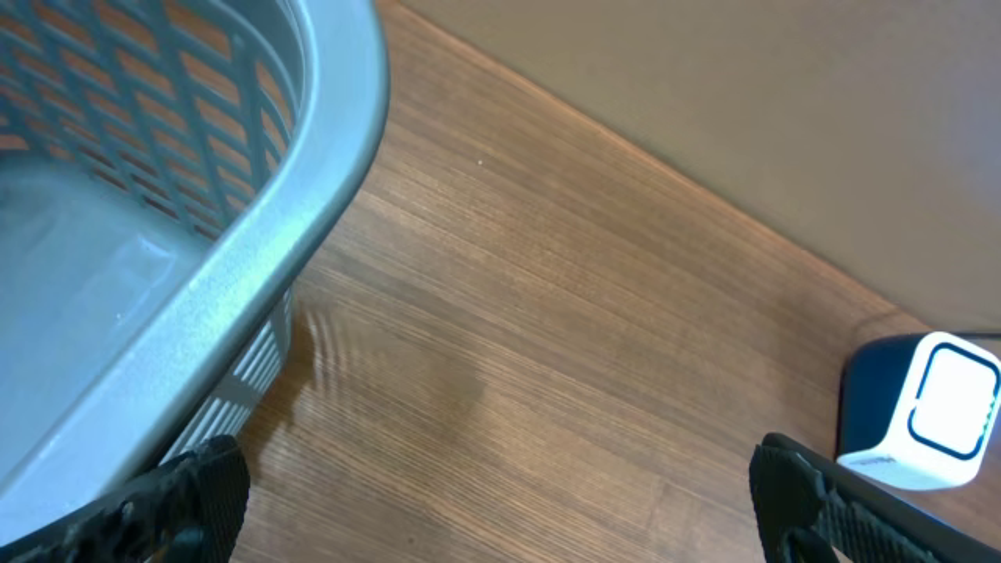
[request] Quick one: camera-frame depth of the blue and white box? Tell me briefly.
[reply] About 39.9 cm from the camera.
